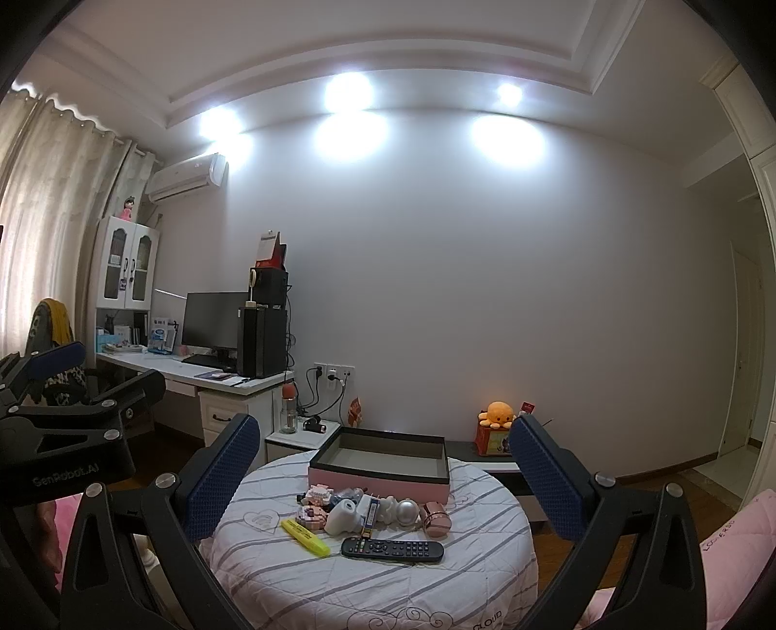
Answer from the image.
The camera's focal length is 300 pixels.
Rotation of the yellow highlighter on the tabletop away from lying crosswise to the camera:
36°
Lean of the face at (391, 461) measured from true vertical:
88°
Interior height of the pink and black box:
5.1 cm
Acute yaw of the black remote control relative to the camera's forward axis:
87°
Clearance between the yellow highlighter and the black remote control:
2.2 cm
